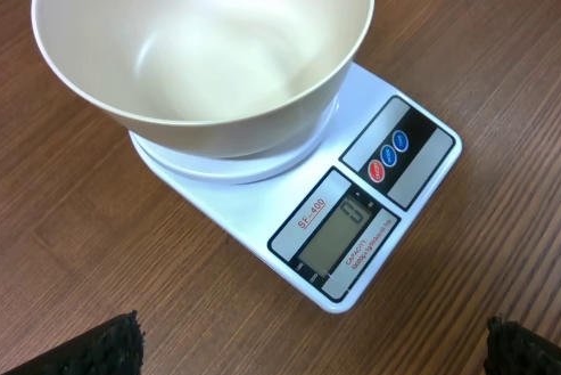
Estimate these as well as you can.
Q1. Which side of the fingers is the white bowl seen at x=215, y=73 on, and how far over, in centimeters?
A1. left: 6.9 centimeters

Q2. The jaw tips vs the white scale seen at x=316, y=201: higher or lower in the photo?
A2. lower

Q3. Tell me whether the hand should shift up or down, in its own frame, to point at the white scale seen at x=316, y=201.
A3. down

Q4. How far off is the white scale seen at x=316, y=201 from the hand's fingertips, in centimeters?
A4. approx. 14.1 centimeters

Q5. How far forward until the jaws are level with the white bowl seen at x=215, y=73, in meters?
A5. approx. 0.184 meters

